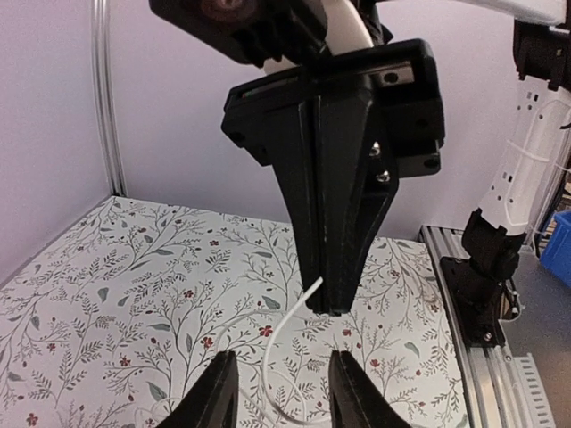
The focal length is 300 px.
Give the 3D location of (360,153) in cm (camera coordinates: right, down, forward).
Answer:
(2.7, -2.0, 10.3)

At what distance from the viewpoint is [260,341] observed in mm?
349

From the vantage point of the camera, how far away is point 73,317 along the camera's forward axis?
338 mm

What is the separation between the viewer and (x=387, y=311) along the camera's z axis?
1.307 ft

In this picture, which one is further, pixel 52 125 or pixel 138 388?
pixel 52 125

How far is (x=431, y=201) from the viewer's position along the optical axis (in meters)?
0.58

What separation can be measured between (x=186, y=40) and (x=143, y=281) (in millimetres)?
450

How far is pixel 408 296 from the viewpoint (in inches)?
16.70

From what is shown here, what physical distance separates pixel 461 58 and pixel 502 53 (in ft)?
0.30

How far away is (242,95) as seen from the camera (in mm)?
142

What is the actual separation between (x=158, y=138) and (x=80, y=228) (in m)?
0.26

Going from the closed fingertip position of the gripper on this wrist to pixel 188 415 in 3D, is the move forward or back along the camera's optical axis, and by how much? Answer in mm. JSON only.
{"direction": "back", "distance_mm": 37}

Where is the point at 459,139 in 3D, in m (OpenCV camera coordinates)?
(0.339, -0.135, 0.508)

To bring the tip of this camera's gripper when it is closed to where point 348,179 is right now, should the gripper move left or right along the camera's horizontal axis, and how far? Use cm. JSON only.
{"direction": "right", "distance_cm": 2.2}

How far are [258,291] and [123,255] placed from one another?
0.24m

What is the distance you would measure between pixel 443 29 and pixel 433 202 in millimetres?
344

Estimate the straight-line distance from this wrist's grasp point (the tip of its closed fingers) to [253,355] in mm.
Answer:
268

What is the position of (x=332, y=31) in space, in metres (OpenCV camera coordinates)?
(0.020, -0.073, 0.109)

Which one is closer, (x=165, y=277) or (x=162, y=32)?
(x=165, y=277)

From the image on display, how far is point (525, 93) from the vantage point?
10.18 inches

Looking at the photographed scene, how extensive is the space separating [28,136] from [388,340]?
67.9 cm

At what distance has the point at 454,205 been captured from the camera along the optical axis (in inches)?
22.68

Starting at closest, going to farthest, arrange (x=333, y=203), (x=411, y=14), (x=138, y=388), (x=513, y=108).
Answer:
(x=333, y=203) < (x=138, y=388) < (x=411, y=14) < (x=513, y=108)

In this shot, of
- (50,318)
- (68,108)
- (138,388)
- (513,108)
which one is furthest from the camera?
(68,108)

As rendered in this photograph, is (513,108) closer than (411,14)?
No

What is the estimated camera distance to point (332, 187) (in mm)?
104

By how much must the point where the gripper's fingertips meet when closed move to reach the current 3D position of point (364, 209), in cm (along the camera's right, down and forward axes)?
(3.6, -5.2, 4.0)
